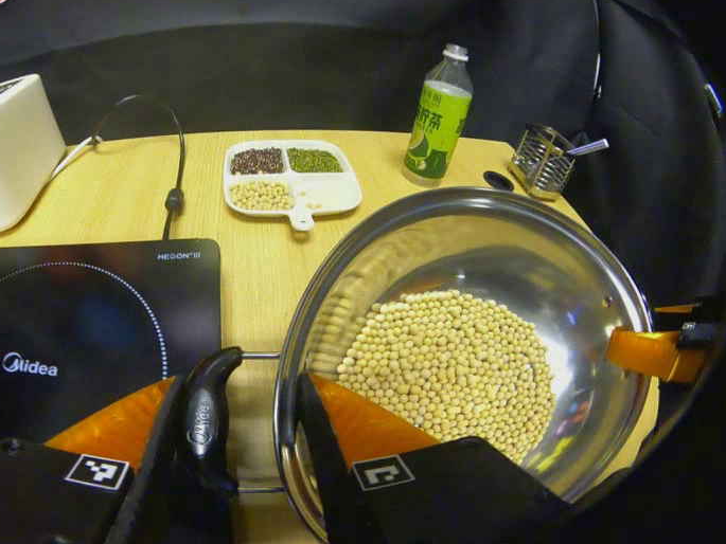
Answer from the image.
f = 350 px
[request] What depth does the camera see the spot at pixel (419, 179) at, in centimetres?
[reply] 40.7 cm
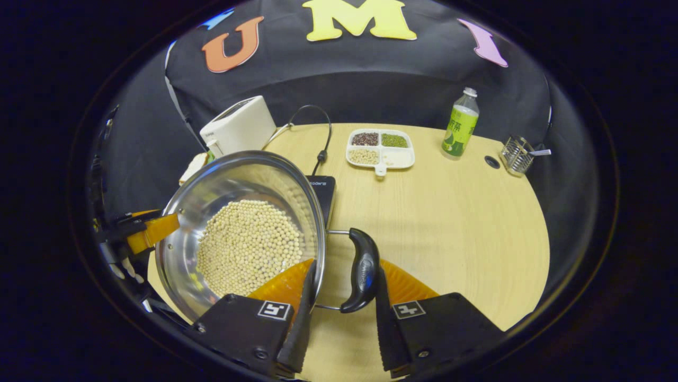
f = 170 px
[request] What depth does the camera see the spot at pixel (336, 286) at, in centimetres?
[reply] 21.9 cm
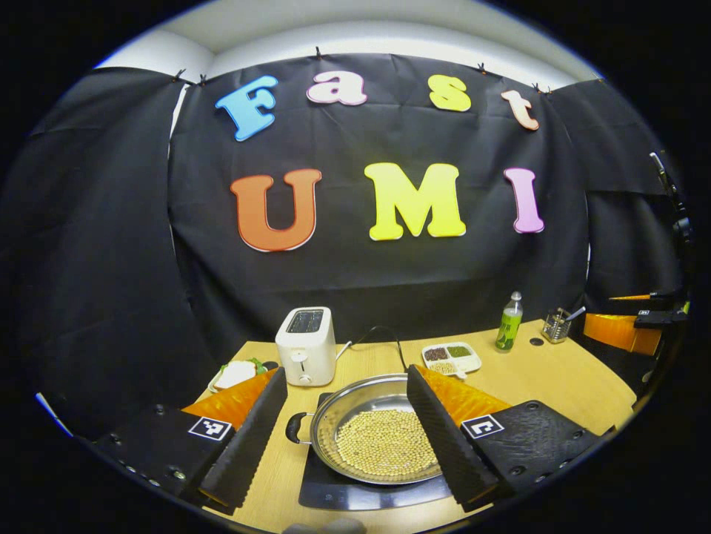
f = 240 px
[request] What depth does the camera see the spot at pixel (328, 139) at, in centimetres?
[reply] 67.6 cm
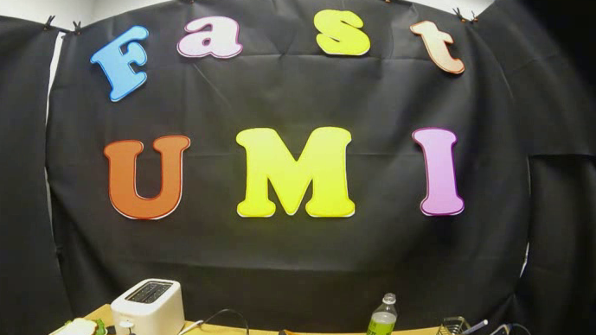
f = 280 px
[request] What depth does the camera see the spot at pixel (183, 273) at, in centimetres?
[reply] 71.6 cm
